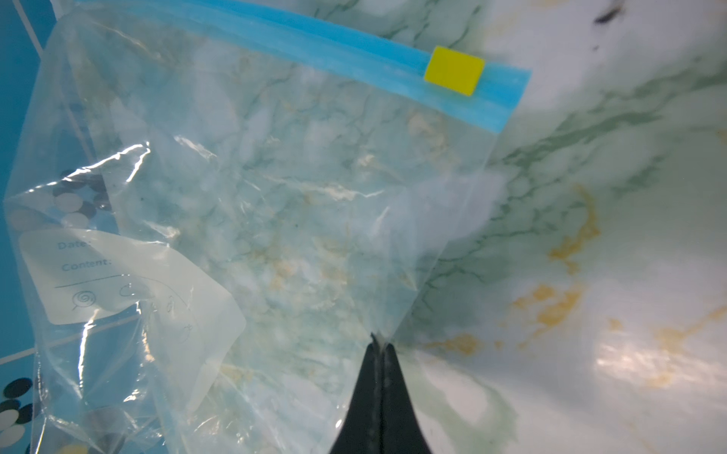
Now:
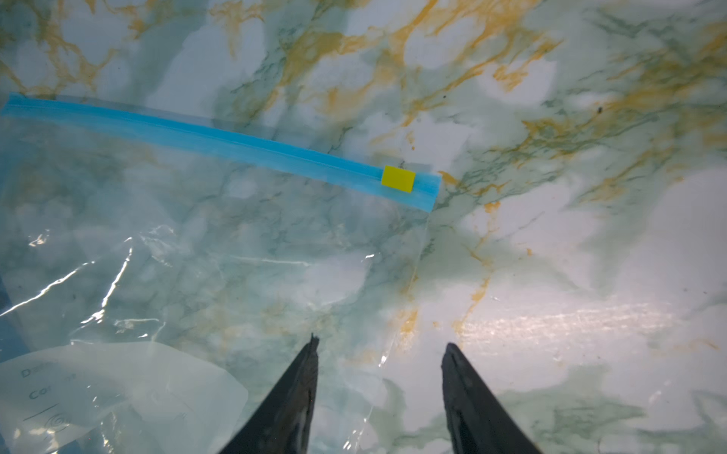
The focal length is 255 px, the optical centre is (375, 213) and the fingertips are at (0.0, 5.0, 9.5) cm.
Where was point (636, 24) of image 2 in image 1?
out of view
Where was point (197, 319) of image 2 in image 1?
[231, 246]
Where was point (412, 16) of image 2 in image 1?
out of view
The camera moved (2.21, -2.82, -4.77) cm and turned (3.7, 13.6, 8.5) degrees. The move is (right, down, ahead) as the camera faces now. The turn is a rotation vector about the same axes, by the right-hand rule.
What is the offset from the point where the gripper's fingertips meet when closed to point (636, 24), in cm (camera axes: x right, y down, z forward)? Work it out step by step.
Same point in image 1: out of view, so can't triangulate
Depth ~ 9.0 cm
Right of the camera ~ 9.3 cm
Down from the camera ~ -6.3 cm
From the fingertips = (right, down, depth) - fingertips = (9.3, -6.3, 9.0) - (0.0, 5.0, 9.5) = (9.3, -11.3, -0.5) cm
Would the fingertips close on that exact spot? no
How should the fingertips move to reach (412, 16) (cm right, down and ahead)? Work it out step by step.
Same point in image 1: out of view, so can't triangulate
Depth ~ 10.4 cm
Right of the camera ~ 1.5 cm
Down from the camera ~ -7.5 cm
From the fingertips = (right, down, depth) - fingertips = (1.5, -7.5, 10.4) - (0.0, 5.0, 9.5) = (1.5, -12.5, 0.9) cm
Would the fingertips close on that exact spot? no
